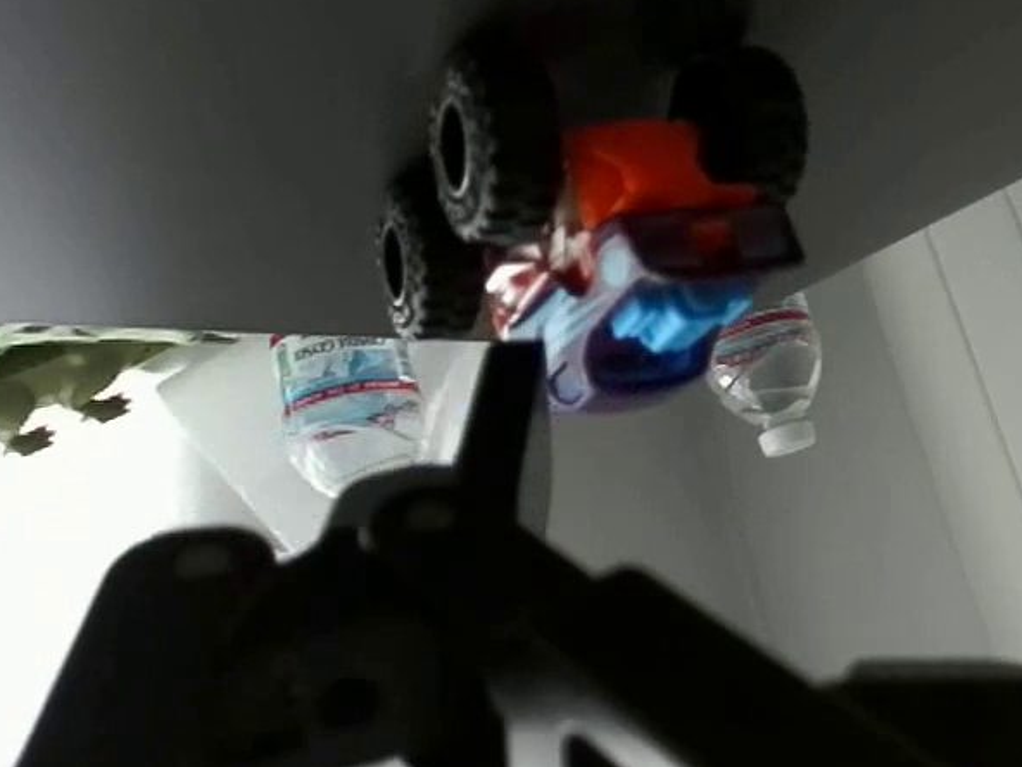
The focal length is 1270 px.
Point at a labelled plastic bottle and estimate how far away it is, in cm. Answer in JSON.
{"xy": [760, 375], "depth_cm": 62.3}
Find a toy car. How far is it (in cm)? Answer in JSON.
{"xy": [608, 225], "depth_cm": 17.3}
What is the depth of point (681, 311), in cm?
17.3
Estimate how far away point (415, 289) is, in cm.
21.7
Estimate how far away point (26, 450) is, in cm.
67.4
